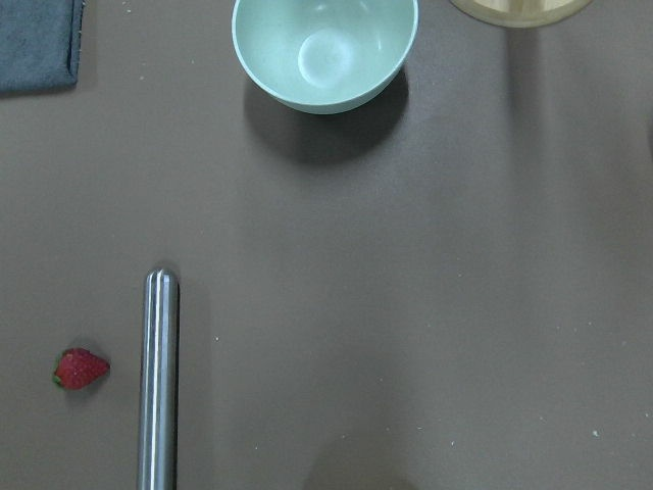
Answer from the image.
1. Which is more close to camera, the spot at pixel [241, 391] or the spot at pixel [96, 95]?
the spot at pixel [241, 391]
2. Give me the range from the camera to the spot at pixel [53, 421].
~37 cm
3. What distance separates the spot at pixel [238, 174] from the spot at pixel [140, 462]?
~23 cm
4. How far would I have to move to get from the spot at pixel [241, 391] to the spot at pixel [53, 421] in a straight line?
~15 cm
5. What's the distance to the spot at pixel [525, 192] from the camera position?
~36 cm
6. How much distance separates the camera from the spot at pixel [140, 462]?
~34 cm
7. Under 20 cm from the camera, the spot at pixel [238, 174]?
nope
